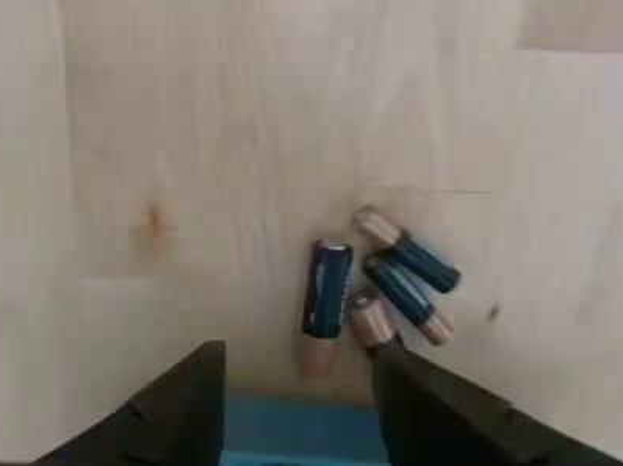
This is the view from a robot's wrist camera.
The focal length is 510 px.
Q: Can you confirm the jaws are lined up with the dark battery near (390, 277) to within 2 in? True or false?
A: true
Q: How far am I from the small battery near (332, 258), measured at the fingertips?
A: around 2.7 in
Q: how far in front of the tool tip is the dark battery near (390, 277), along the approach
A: around 2.7 in
